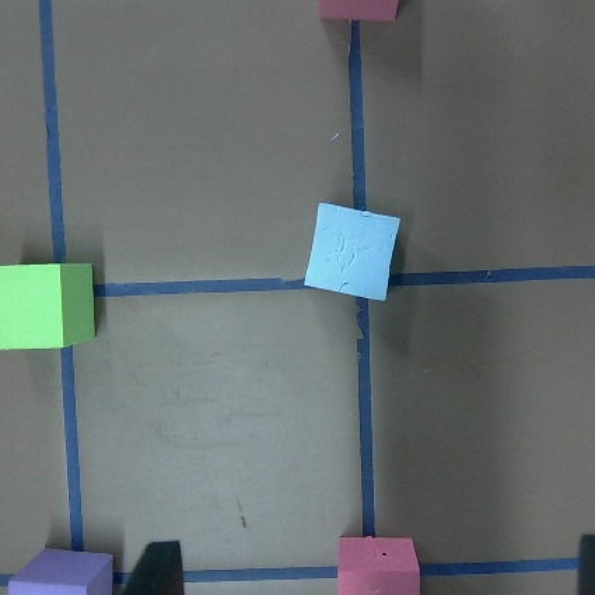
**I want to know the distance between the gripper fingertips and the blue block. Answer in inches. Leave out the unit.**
12.5

